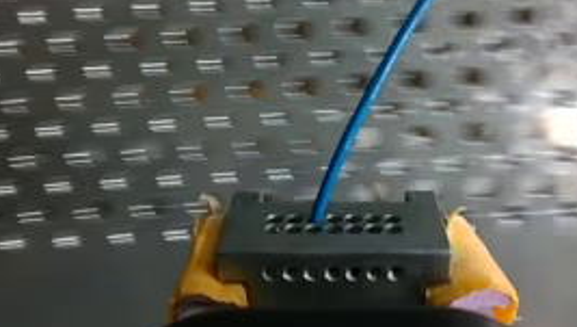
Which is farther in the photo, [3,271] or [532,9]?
[3,271]

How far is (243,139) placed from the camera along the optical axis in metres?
0.232

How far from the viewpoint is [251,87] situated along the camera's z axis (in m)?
0.230

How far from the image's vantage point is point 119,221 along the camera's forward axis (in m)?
0.238

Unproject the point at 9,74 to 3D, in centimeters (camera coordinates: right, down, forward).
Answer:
(-9.8, -3.1, 23.4)

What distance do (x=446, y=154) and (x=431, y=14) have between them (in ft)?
0.163

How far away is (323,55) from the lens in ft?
0.747

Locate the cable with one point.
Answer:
(387,61)

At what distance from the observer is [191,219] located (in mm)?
237

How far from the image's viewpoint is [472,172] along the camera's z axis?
0.229 m

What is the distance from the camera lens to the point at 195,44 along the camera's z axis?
230 mm

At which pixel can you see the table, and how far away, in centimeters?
(24,89), 23.5 centimeters

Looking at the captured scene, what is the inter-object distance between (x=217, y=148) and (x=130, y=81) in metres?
0.038

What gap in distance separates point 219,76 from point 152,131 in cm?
3.1

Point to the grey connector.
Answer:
[333, 237]

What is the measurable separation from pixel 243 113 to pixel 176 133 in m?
0.025

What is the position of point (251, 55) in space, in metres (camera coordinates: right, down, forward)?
(-0.013, -0.038, 0.229)

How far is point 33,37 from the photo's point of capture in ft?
0.763
